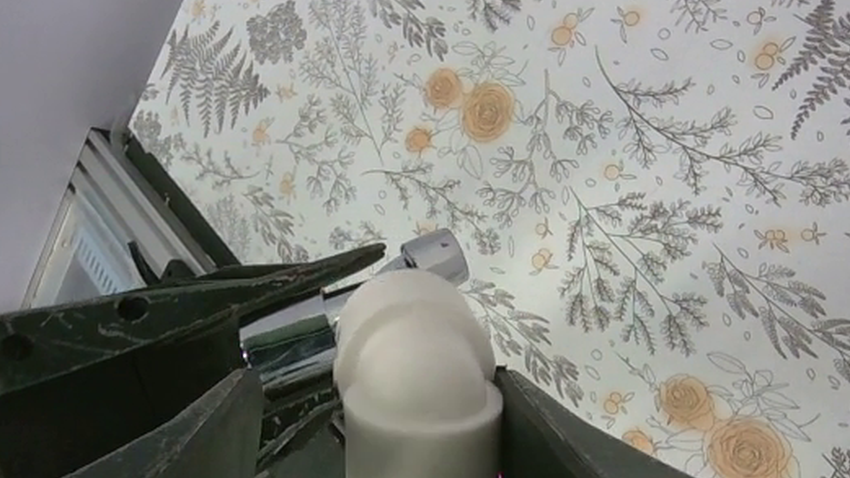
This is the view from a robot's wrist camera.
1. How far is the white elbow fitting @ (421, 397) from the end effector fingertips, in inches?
0.8 in in a straight line.
